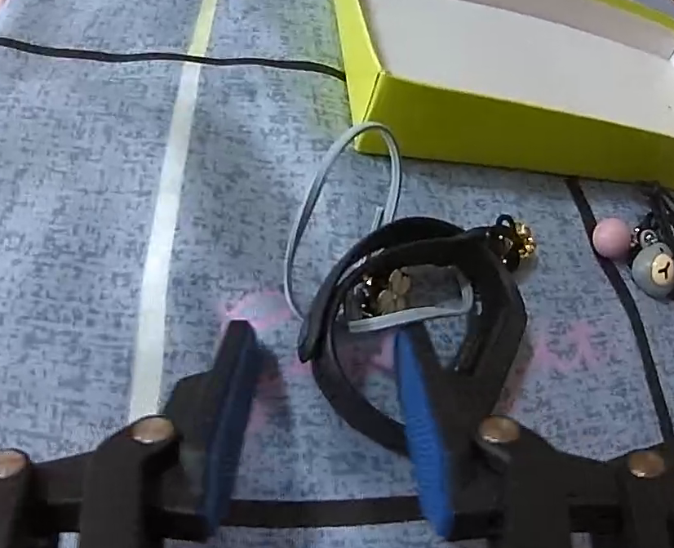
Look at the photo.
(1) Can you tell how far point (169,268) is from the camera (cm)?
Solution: 13 centimetres.
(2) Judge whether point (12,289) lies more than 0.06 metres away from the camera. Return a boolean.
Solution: True
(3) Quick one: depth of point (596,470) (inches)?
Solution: 3 inches.
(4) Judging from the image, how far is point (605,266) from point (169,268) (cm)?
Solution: 15 centimetres.
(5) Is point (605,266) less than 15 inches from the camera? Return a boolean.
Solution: True
